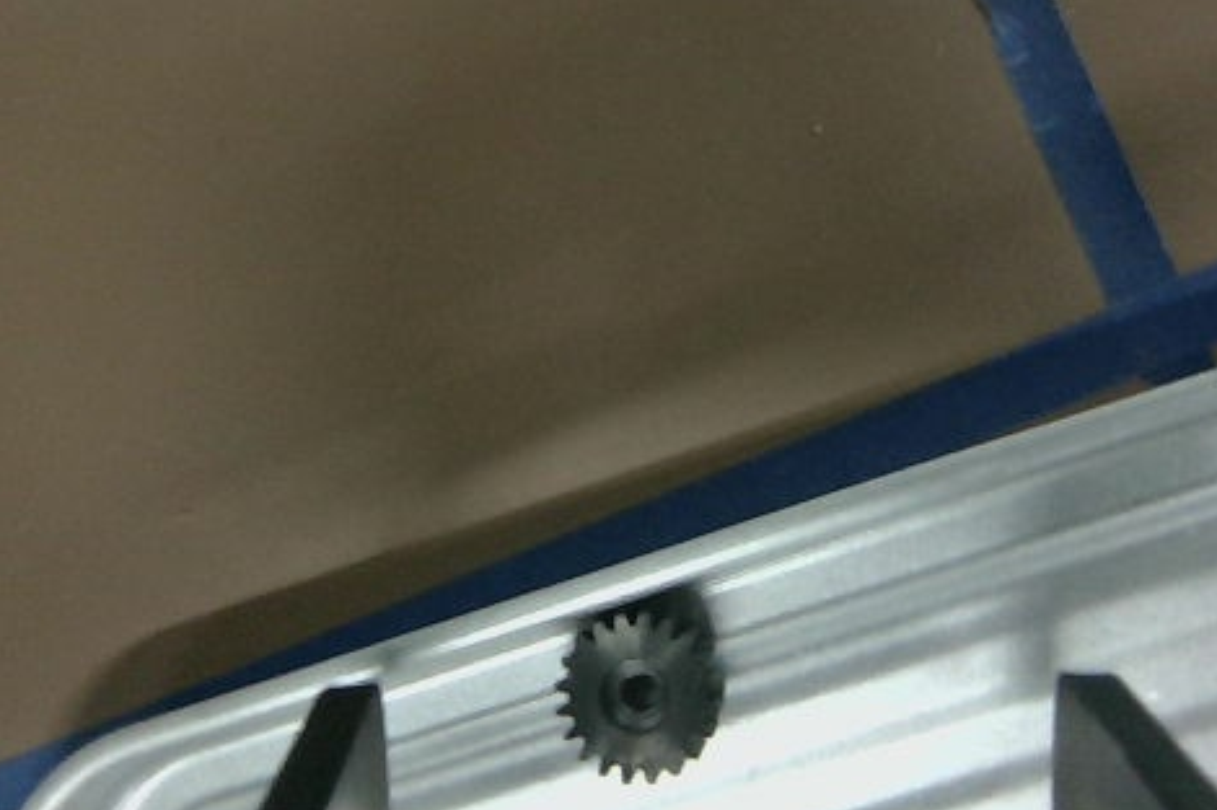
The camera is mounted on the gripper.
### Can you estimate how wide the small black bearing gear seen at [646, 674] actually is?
2.2 cm

